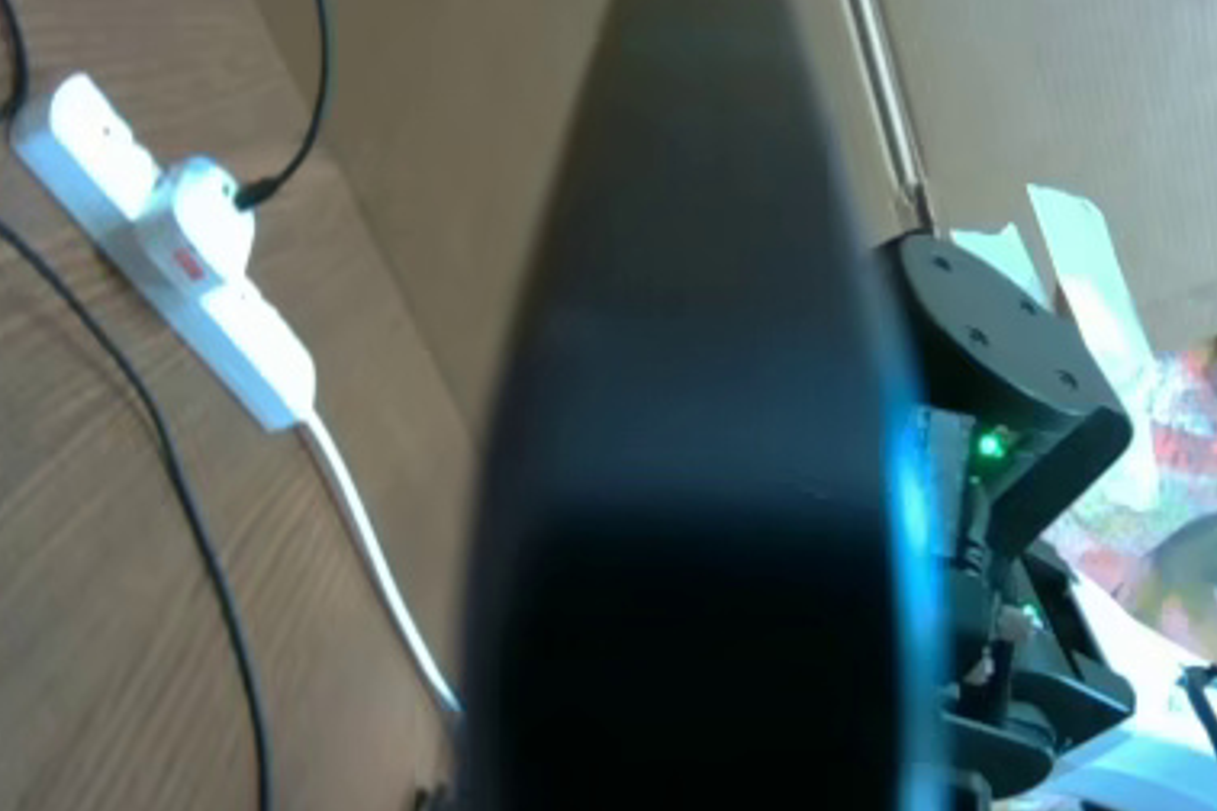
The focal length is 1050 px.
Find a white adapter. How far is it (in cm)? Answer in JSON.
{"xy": [159, 217], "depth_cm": 49.6}
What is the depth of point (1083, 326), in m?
0.909
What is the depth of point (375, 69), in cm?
82.9
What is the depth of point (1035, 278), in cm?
89.3
